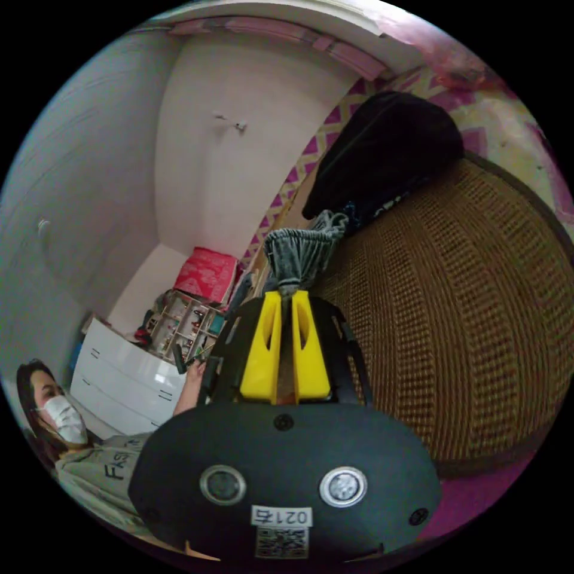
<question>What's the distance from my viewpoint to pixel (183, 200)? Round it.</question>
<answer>About 214 centimeters.</answer>
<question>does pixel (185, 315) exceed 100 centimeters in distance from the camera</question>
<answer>Yes.</answer>
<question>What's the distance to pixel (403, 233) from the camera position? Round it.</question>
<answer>Looks like 20 centimeters.</answer>
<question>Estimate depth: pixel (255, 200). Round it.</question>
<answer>204 centimeters from the camera.</answer>
